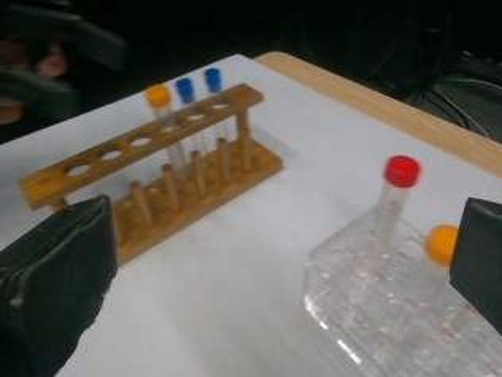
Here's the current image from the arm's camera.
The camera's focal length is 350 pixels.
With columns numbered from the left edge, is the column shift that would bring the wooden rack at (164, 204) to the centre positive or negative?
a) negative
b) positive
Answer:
b
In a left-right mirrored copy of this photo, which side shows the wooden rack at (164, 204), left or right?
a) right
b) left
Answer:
a
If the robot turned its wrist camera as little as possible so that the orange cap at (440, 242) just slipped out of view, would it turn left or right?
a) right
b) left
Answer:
b
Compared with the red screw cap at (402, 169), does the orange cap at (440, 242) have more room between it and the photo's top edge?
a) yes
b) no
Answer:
a
